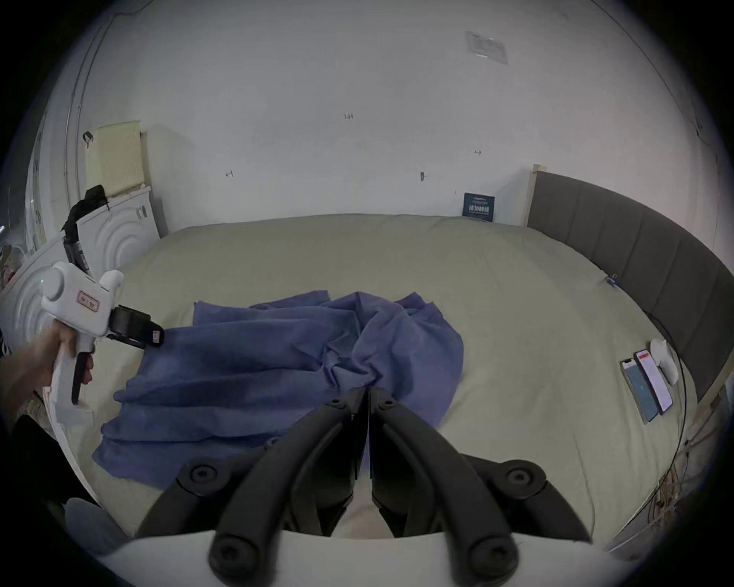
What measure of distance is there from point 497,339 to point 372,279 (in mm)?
252

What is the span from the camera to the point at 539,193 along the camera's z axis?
74.1cm

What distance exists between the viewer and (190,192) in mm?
886

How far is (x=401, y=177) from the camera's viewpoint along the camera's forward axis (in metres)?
0.891

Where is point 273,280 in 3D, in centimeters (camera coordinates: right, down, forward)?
(-19.6, -2.8, 42.5)

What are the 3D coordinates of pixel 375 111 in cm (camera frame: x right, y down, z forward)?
(3.6, -79.1, 72.6)

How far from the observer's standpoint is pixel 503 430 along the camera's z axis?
6.93 inches

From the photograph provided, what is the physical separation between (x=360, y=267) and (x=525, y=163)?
107.1cm

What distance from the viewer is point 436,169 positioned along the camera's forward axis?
0.863 metres

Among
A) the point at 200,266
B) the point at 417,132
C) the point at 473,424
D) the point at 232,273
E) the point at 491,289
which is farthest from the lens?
the point at 417,132

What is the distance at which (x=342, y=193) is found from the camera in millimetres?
936

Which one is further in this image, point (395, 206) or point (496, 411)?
point (395, 206)

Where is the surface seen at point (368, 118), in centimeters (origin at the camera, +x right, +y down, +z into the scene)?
(0.5, -76.5, 74.4)

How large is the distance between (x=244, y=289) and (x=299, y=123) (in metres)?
0.838

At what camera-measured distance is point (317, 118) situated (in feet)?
2.425

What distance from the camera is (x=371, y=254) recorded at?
20.75 inches

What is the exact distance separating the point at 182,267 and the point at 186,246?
10.65 inches

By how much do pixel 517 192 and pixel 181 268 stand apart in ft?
4.843

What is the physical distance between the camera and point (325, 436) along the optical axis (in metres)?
0.066

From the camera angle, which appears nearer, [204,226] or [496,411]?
[496,411]

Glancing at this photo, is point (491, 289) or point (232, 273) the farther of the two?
point (232, 273)

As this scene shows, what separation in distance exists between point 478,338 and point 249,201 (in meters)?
1.148

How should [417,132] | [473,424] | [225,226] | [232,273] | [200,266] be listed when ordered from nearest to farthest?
[473,424], [232,273], [200,266], [417,132], [225,226]
